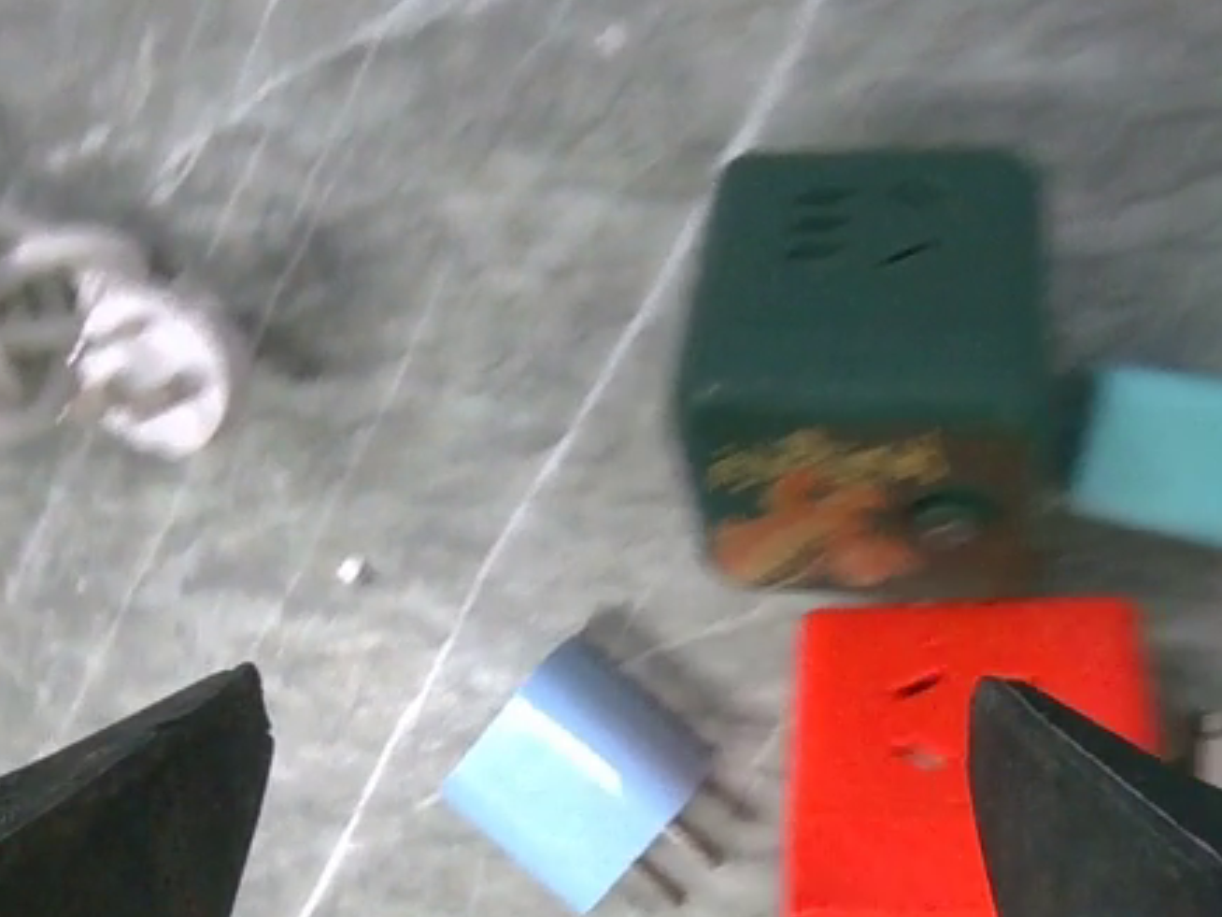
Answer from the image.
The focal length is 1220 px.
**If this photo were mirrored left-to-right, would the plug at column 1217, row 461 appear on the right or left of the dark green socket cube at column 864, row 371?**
Left.

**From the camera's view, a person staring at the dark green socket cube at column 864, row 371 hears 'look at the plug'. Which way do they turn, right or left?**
Right.

